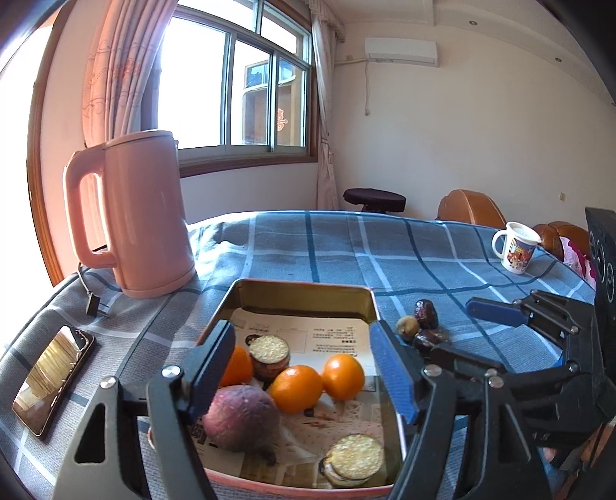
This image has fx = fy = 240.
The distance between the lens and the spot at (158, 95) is 749 mm.
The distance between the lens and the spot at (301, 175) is 2138 mm.
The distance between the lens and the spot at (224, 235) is 418 mm.
